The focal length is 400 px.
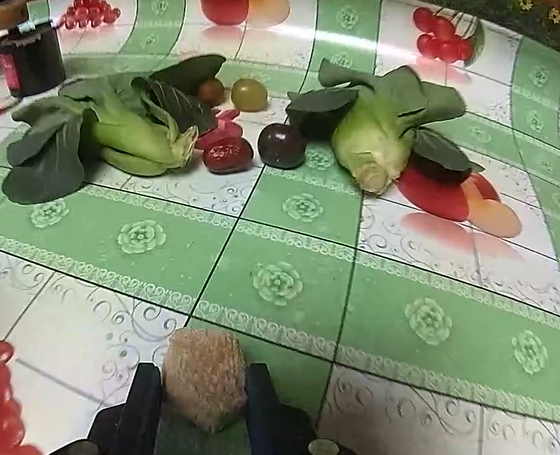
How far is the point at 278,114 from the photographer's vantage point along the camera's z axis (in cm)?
27.8

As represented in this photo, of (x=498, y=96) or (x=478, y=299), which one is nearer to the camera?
(x=478, y=299)

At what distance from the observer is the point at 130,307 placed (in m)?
0.15

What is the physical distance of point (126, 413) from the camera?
0.271ft

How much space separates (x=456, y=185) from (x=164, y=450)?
0.736 feet

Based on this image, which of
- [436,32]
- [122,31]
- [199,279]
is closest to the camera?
[199,279]

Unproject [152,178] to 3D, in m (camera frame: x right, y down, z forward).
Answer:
(-0.070, -0.028, 0.212)

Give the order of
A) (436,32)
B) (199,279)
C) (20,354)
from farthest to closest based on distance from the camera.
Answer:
1. (436,32)
2. (199,279)
3. (20,354)

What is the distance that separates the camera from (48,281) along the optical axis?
6.01 inches

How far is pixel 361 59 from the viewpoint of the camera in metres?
0.34

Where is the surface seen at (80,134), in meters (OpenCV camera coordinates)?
(-0.105, -0.053, 0.191)

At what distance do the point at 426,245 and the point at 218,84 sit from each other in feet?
0.58

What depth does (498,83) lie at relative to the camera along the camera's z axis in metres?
0.32

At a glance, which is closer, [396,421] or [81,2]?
[396,421]

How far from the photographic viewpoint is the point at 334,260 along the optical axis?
18.1 cm

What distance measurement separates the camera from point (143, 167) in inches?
8.03

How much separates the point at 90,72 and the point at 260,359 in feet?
1.06

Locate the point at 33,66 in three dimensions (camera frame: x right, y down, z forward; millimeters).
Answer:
(-204, -149, 278)

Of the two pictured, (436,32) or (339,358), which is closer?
(339,358)

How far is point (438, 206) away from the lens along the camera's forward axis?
22.1 cm

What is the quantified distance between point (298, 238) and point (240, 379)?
89 mm

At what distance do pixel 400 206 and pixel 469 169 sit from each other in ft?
0.18

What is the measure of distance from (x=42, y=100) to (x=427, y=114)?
24.9 centimetres
